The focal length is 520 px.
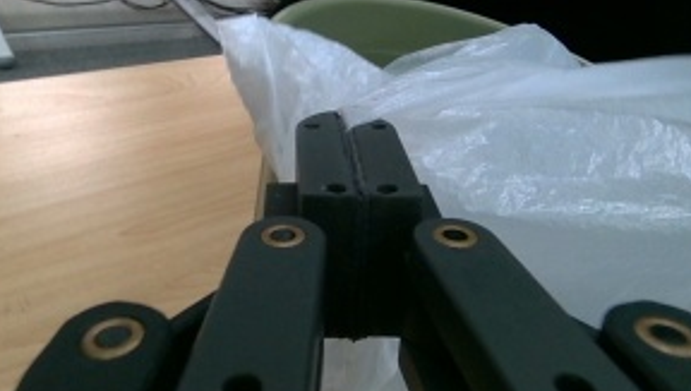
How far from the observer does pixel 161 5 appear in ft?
6.47

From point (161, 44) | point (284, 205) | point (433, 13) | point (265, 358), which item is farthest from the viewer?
point (161, 44)

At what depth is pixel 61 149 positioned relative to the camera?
0.40 meters

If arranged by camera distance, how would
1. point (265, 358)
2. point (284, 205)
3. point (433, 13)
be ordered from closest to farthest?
1. point (265, 358)
2. point (284, 205)
3. point (433, 13)

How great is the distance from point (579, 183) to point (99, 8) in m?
2.05

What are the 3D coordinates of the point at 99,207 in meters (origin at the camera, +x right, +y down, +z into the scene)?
(-0.180, 0.009, 0.369)

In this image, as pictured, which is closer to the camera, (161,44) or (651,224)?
(651,224)

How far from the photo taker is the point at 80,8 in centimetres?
178.2

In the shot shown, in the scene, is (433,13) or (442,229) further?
(433,13)

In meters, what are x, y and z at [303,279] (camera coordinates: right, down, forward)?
(-0.006, 0.011, 0.068)

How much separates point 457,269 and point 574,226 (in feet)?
0.27

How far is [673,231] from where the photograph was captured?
5.50 inches

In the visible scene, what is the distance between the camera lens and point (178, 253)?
362mm

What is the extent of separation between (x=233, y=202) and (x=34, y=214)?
0.14 m

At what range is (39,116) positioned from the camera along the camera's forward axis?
42.2 cm

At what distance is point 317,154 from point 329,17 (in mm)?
183

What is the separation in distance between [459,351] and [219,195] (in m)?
0.37

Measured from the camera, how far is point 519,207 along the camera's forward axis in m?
0.14

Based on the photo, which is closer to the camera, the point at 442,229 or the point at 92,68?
the point at 442,229

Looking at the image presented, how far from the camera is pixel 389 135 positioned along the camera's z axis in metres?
0.11

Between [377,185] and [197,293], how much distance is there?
27.9 centimetres

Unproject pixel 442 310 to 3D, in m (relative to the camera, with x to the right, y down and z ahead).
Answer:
(0.012, 0.015, 0.069)

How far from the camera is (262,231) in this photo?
0.257ft
